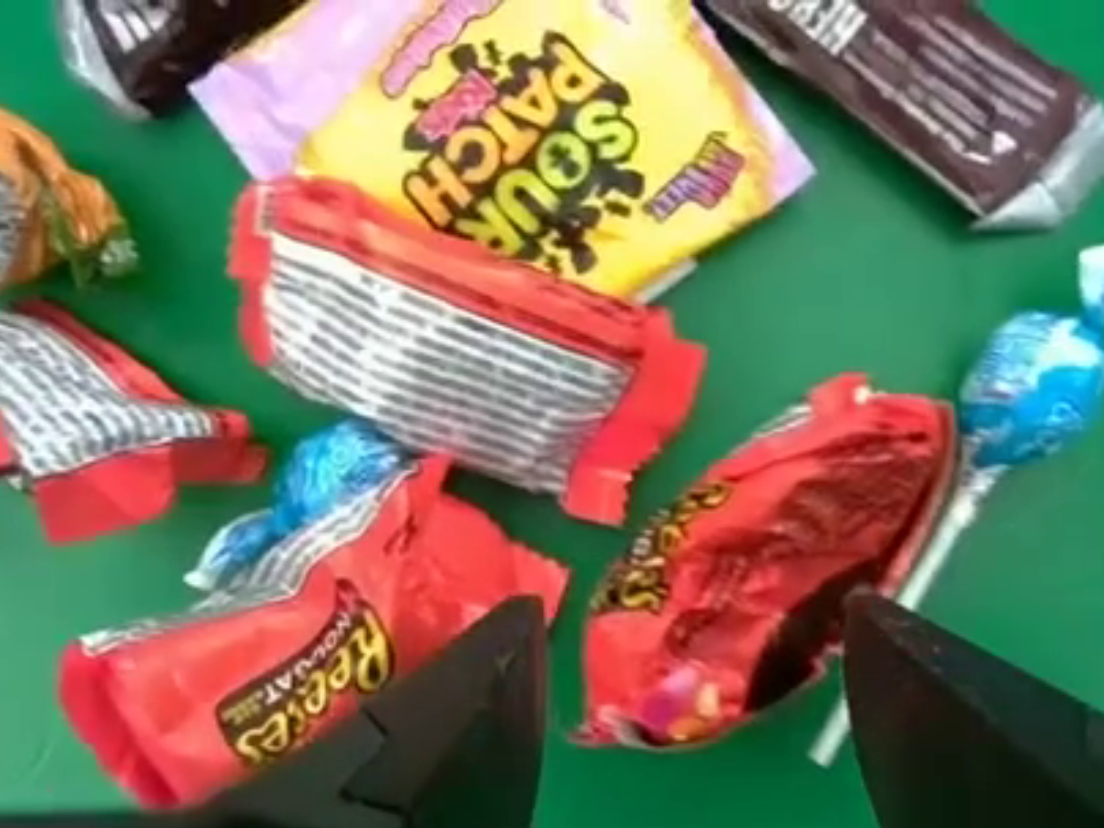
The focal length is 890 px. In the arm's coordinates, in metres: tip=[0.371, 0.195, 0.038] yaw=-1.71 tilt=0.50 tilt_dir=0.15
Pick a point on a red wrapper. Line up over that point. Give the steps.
Red wrapper: at (769, 564)
Spot straight below the gripper: (702, 640)
Offset right in the picture ≈ 0.009 m
Offset up in the picture ≈ 0.009 m
Picture right, in the arm's axes = (cos(yaw), sin(yaw)) = (cos(-1.71), sin(-1.71)) = (-0.139, -0.990)
Picture up, in the arm's axes = (-sin(yaw), cos(yaw)) = (0.990, -0.139)
Move = offset right × picture right + offset up × picture up = 0.009 × (-0.139, -0.990) + 0.009 × (0.990, -0.139) = (0.008, -0.010) m
Goal = tip + move = (0.371, 0.195) + (0.008, -0.010) = (0.379, 0.185) m
Distance to move = √(0.008² + (-0.010)²) = 0.013 m
Lined up before moving (within 0.02 m)? 0.013 < 0.02, so yes
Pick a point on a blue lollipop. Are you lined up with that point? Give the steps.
Blue lollipop: at (1031, 381)
Spot straight below the gripper: (702, 640)
Offset right in the picture ≈ 0.046 m
Offset up in the picture ≈ 0.037 m
Picture right, in the arm's axes = (cos(yaw), sin(yaw)) = (cos(-1.71), sin(-1.71)) = (-0.139, -0.990)
Picture up, in the arm's axes = (-sin(yaw), cos(yaw)) = (0.990, -0.139)
Move = offset right × picture right + offset up × picture up = 0.046 × (-0.139, -0.990) + 0.037 × (0.990, -0.139) = (0.030, -0.051) m
Goal = tip + move = (0.371, 0.195) + (0.030, -0.051) = (0.401, 0.144) m
Distance to move = √(0.030² + (-0.051)²) = 0.059 m
Lined up (within 0.02 m)? 0.059 ≥ 0.02, so no
